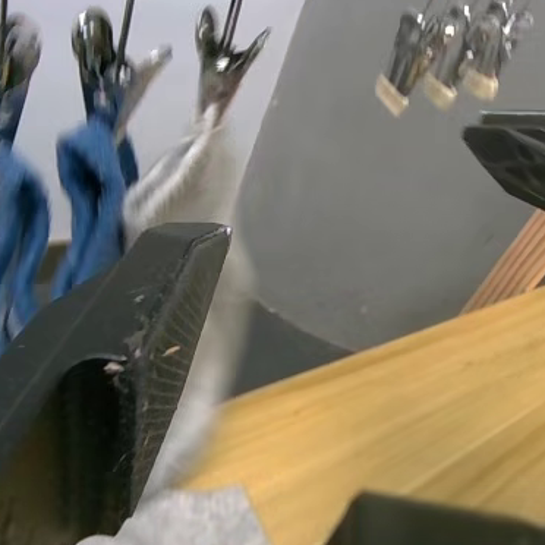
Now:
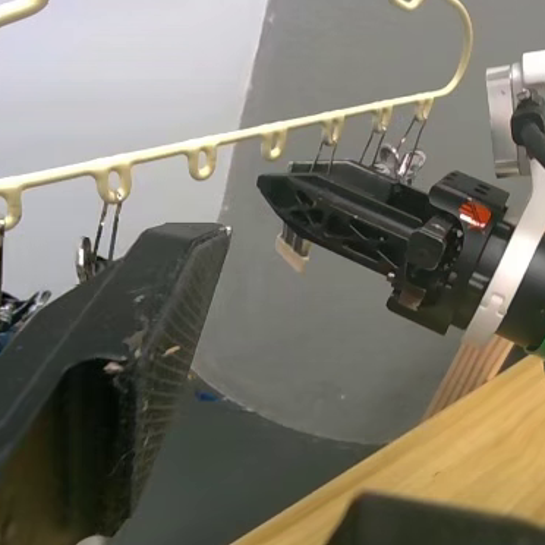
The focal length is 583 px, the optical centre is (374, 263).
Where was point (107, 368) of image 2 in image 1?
on the gripper
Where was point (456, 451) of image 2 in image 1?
[488, 349]
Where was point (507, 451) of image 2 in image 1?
[539, 356]
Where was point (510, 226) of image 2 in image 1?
moved
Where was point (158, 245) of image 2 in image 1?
on the gripper
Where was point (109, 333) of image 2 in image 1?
on the gripper
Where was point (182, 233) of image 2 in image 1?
on the gripper
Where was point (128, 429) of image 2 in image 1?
on the gripper
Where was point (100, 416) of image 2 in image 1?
on the gripper
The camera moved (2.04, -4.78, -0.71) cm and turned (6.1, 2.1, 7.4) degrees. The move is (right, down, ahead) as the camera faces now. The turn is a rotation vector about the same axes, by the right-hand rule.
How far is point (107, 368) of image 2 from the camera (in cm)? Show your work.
Match in image 1: it moves with the camera, so can't triangulate
Depth ≈ 6.3 cm
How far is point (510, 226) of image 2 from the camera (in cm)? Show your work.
Match in image 1: it moved, so can't triangulate
Depth ≈ 23.8 cm
